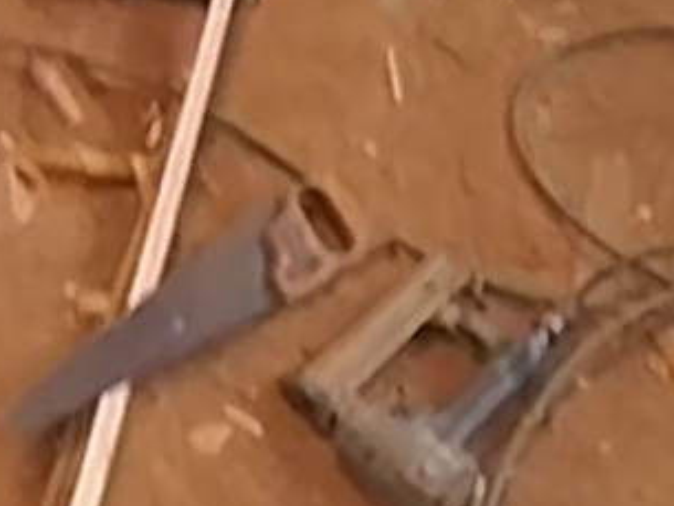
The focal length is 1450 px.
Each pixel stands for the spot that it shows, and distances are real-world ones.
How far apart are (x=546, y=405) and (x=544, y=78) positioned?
0.397 metres

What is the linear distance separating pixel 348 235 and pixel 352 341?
0.136m

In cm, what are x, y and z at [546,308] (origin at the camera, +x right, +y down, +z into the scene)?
(17.4, 4.6, 125.6)

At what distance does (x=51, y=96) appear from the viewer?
1331mm

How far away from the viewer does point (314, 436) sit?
1142 mm

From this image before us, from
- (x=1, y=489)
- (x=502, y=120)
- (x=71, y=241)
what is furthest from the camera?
(x=502, y=120)

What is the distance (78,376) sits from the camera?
1.122 meters

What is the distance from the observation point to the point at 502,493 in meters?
1.136

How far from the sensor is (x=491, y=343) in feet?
3.943

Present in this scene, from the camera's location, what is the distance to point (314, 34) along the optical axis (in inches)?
56.69

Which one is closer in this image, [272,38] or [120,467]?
[120,467]

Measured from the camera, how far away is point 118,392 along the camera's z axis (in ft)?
3.618

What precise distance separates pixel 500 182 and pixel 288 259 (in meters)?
0.251

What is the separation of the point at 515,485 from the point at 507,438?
0.040 metres

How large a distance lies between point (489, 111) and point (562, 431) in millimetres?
370

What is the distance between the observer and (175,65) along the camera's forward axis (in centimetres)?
136.7

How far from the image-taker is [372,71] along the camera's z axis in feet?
4.677

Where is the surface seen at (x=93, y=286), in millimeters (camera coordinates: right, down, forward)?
(-201, 28, 1190)

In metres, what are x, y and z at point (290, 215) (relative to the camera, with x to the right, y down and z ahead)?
(-0.040, -0.032, 1.240)

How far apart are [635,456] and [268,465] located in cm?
28.9

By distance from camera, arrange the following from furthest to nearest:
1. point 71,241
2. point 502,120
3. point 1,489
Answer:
point 502,120
point 71,241
point 1,489

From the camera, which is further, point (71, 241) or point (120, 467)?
point (71, 241)

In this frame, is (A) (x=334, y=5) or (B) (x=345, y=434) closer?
(B) (x=345, y=434)
